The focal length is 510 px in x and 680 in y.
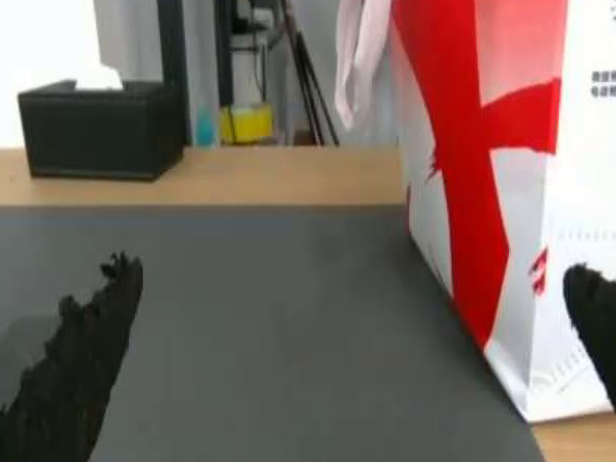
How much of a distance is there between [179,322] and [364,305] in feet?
0.532

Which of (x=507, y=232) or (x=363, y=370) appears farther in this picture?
(x=363, y=370)

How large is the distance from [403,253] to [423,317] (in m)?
0.104

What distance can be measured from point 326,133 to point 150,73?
1968mm

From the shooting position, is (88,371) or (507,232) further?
(507,232)

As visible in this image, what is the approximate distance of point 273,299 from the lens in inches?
18.06

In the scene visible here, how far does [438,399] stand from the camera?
34.7cm

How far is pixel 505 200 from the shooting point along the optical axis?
0.309 m

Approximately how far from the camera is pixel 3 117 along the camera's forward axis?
92.3 centimetres

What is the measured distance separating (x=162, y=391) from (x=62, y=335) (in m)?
0.290

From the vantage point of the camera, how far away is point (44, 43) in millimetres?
889

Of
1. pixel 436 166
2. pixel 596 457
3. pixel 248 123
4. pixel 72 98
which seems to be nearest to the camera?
pixel 596 457

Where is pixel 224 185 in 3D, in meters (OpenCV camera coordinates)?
(-0.117, -0.048, 0.724)

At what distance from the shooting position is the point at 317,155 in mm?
836

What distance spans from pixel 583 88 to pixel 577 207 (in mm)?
50

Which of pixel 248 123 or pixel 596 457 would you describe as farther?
pixel 248 123

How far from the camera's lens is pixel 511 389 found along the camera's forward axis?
12.88 inches

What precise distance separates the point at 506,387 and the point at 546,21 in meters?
0.174

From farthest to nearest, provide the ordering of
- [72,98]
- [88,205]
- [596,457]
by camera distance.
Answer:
[72,98], [88,205], [596,457]

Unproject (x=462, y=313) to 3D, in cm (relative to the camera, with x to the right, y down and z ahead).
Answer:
(11.4, 4.5, 36.5)

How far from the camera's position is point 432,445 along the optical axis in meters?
0.312

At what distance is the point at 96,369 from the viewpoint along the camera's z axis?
0.098 meters

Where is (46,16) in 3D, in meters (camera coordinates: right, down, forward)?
(-0.445, -0.273, 0.877)
